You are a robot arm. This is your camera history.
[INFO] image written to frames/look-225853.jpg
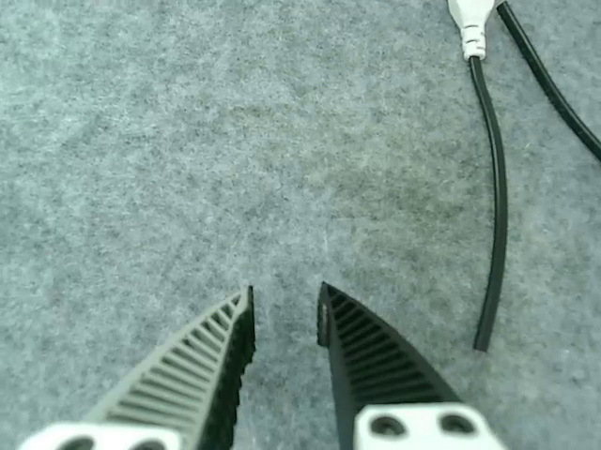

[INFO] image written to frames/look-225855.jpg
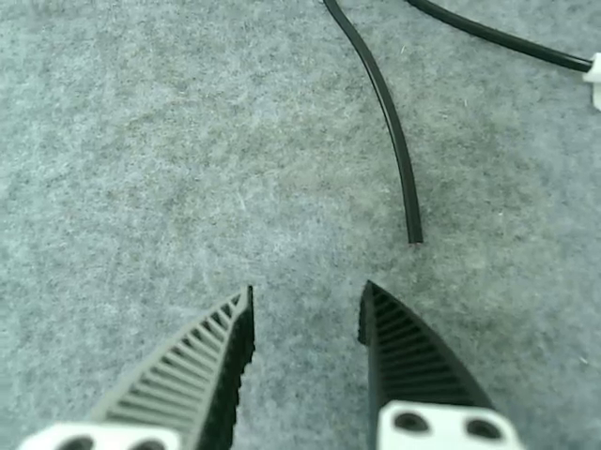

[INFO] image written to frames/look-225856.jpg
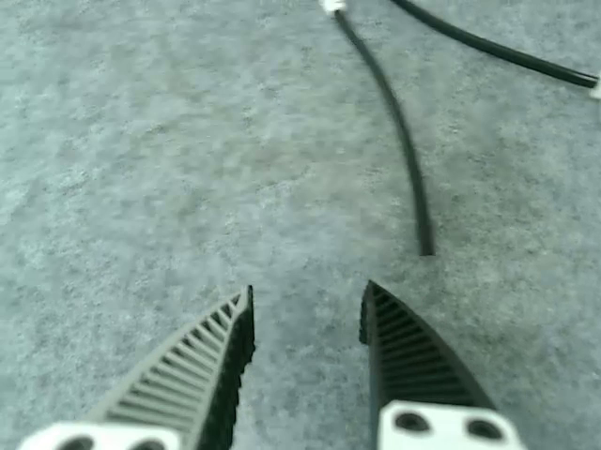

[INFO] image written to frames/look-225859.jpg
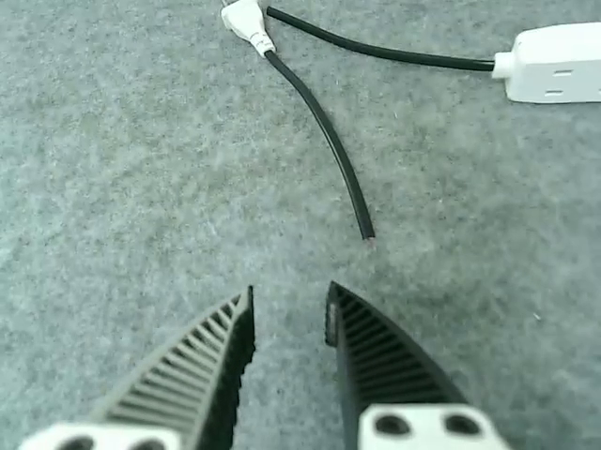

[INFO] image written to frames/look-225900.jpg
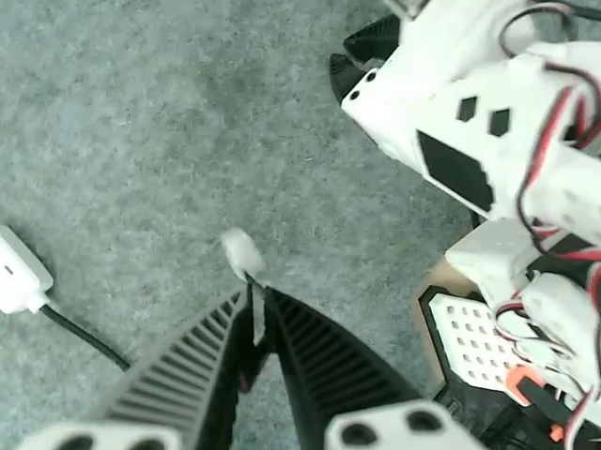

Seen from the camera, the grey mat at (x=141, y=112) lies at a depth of 269 millimetres.
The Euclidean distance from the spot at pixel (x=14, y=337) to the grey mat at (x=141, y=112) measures 161 millimetres.
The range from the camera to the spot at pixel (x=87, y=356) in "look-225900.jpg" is 265 millimetres.
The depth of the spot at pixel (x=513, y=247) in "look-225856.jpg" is 166 millimetres.
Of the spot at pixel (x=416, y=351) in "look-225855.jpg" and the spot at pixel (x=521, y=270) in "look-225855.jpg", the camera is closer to the spot at pixel (x=416, y=351) in "look-225855.jpg".
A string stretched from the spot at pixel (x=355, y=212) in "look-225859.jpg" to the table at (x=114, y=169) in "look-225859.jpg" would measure 129 millimetres.
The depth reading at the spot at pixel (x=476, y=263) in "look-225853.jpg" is 169 millimetres.
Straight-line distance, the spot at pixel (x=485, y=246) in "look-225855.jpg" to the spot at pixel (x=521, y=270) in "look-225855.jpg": 15 millimetres.
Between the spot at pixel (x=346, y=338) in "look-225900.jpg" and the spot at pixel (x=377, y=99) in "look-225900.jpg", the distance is 107 millimetres.
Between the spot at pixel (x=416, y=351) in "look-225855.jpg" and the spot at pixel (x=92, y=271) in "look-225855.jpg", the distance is 130 millimetres.
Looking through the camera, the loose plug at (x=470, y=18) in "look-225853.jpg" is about 191 millimetres away.
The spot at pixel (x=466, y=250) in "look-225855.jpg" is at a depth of 163 millimetres.
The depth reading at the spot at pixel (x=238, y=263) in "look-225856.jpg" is 170 millimetres.
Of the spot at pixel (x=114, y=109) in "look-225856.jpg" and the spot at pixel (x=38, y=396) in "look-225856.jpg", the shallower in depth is the spot at pixel (x=38, y=396) in "look-225856.jpg".
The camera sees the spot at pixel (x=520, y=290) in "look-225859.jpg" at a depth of 163 millimetres.
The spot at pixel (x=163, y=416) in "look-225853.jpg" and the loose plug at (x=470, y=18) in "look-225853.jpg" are 199 millimetres apart.
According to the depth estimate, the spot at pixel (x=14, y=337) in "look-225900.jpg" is 263 millimetres from the camera.
